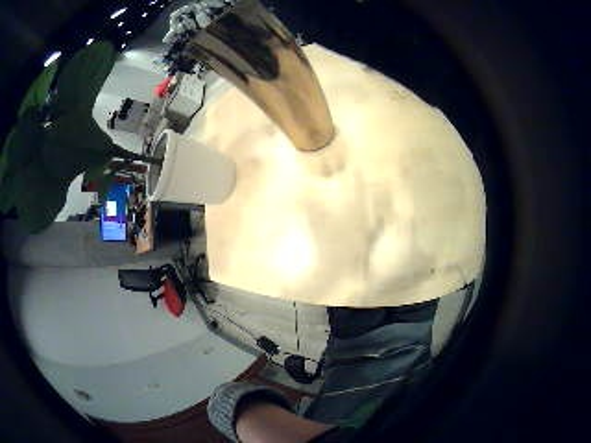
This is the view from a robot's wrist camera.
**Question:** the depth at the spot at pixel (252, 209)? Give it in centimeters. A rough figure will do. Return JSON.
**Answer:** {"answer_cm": 39}

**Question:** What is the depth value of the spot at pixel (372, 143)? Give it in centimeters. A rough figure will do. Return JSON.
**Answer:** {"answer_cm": 20}

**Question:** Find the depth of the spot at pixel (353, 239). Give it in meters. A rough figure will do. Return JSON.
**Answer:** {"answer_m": 0.25}

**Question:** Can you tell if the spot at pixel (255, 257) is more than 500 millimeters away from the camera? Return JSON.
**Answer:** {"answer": false}

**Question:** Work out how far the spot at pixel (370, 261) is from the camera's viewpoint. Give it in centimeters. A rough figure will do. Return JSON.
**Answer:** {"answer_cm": 23}

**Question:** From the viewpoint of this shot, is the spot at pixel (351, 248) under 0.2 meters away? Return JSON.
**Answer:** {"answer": false}

